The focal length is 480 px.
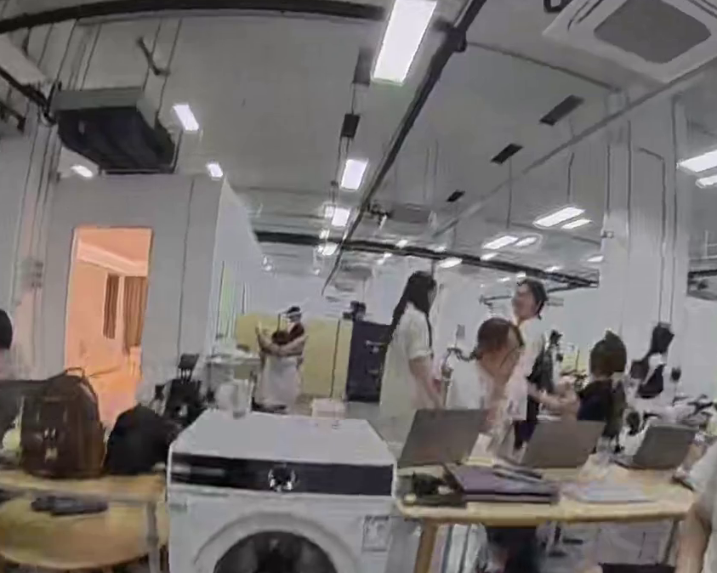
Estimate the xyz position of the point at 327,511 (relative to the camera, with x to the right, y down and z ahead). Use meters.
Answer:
(-0.078, 0.556, 1.110)

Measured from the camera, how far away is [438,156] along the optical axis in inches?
346.98

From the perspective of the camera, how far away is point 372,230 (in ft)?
27.862

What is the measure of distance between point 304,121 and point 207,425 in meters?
7.185

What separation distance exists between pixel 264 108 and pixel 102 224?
10.393ft

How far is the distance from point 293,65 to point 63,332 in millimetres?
4775

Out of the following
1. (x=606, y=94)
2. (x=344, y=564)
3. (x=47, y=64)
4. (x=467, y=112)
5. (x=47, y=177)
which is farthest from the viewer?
(x=467, y=112)

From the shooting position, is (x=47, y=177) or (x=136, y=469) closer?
(x=136, y=469)

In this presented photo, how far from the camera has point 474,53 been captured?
6134 millimetres

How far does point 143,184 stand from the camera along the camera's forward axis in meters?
5.889

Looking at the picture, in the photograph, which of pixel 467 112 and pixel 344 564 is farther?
pixel 467 112

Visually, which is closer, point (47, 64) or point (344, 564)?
point (344, 564)

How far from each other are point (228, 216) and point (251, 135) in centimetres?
202.9

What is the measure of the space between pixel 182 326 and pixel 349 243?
3410mm

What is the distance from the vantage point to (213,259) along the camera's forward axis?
19.843ft

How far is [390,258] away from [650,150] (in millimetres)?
4549

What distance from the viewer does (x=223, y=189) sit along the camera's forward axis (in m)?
6.195

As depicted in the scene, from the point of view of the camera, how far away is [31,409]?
3.543ft

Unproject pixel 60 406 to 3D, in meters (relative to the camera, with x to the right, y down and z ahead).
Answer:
(-0.790, 0.273, 1.098)

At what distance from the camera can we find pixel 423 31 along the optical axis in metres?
3.318

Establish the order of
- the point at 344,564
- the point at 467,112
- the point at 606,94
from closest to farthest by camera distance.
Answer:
the point at 344,564, the point at 606,94, the point at 467,112

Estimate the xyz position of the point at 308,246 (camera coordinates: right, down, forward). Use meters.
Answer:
(-0.825, -0.688, 8.097)

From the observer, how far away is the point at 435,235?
876.8cm
